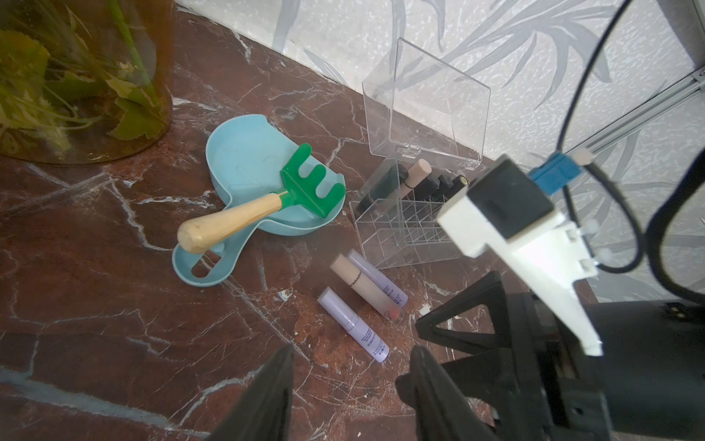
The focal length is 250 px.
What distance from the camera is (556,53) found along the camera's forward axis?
0.491m

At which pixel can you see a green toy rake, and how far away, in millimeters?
(313, 186), 275 millimeters

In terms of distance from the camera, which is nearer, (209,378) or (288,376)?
(288,376)

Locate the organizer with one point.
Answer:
(404, 232)

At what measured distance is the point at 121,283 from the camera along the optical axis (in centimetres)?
17.4

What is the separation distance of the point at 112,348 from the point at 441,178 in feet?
1.105

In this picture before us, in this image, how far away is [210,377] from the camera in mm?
175

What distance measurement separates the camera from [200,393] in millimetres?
169

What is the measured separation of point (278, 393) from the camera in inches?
3.00

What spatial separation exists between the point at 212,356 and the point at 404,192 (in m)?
0.237

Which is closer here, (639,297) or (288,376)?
(288,376)

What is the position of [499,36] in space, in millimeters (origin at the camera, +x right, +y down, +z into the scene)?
(273, -314, 452)

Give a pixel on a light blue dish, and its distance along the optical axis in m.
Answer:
(245, 160), 0.268 m

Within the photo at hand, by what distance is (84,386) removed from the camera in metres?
0.145

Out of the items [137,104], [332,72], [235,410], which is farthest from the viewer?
[332,72]

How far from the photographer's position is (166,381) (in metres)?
0.163

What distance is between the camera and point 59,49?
0.159 metres

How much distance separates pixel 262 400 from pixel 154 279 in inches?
6.67

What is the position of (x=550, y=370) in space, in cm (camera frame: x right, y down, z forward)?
(9.5, 6.7, 11.7)

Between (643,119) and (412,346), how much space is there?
80.7 cm
